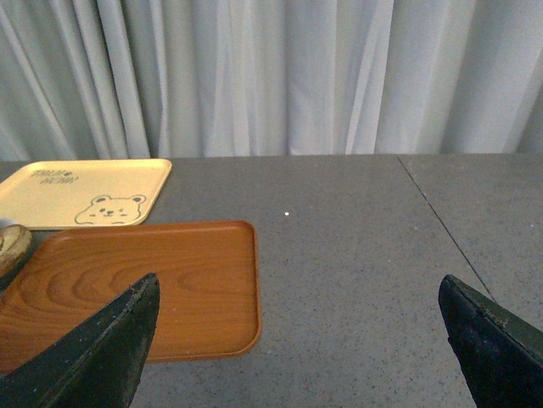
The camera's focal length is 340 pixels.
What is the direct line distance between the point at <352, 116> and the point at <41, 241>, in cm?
57.7 cm
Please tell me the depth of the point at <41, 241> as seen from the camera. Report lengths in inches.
19.6 in
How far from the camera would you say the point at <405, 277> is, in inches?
16.9 in
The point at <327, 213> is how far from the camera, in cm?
54.7 cm
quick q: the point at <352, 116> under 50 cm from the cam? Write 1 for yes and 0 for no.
0
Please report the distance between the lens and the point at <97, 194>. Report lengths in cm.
61.0 cm
